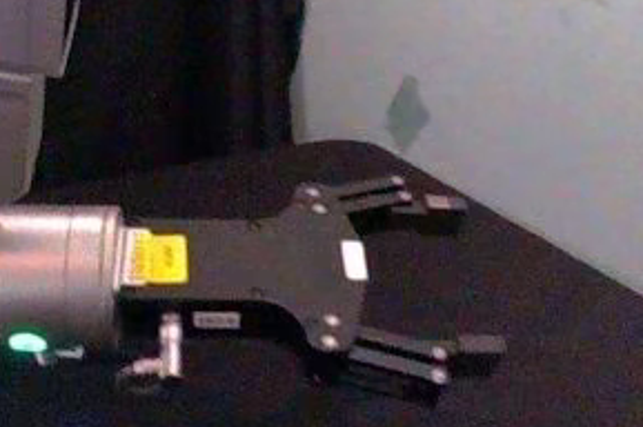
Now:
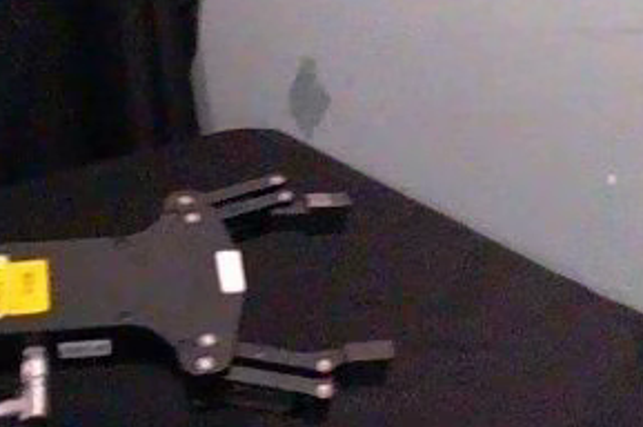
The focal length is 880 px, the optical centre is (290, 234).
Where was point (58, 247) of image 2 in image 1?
[196, 225]
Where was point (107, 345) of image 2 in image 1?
[236, 319]
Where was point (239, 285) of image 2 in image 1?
[361, 273]
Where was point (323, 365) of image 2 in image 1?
[438, 353]
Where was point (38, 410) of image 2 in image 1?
[174, 371]
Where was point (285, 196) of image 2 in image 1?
[406, 196]
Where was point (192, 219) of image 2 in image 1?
[318, 209]
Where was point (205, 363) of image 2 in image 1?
[330, 341]
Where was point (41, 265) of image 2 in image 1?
[180, 240]
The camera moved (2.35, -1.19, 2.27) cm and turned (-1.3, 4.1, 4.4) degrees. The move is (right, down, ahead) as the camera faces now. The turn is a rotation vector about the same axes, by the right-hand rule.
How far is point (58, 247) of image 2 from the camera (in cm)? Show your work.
Match in image 1: (196, 225)
Lens distortion: small
With the camera's turn undone = (196, 225) rotated by (1.3, -4.1, -4.4) degrees = (131, 215)
Shift in x = 131 - 58 = 73 px
Pixels from centre = 131 - 290 = -159 px
Depth = (focal length * move right - pixels from centre * move ahead) / shift = (880 * 2.35 - (-159) * 2.27) / 73 = (2068 - (-360.93)) / 73 = 2428.93 / 73 = 33.3 cm
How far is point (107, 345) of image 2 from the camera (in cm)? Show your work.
Match in image 1: (236, 319)
Lens distortion: small
With the camera's turn undone = (236, 319) rotated by (1.3, -4.1, -4.4) degrees = (179, 306)
Shift in x = 179 - 107 = 72 px
Pixels from centre = 179 - 290 = -111 px
Depth = (focal length * move right - pixels from centre * move ahead) / shift = (880 * 2.35 - (-111) * 2.27) / 72 = (2068 - (-251.97)) / 72 = 2319.97 / 72 = 32.2 cm
